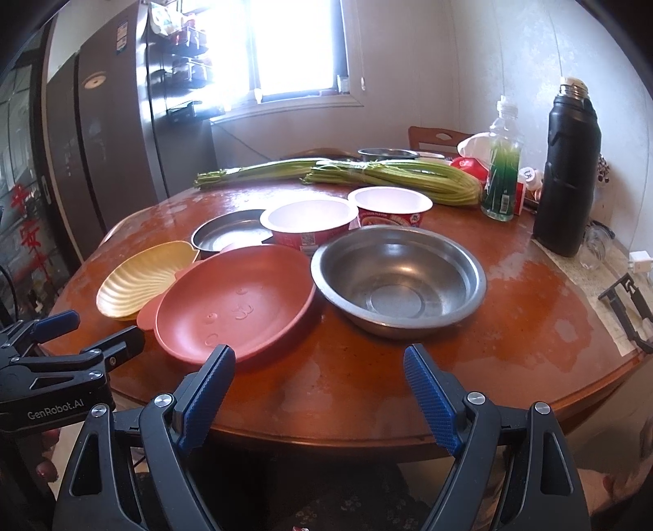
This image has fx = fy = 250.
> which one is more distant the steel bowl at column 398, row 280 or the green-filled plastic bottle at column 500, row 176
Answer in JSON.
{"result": "green-filled plastic bottle"}
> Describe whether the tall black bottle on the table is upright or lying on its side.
The tall black bottle is standing upright.
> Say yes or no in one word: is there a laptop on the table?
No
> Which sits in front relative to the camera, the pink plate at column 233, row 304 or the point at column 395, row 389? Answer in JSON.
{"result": "point at column 395, row 389"}
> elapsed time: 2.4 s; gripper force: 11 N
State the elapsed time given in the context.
2.4 s
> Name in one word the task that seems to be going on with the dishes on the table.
Tidying
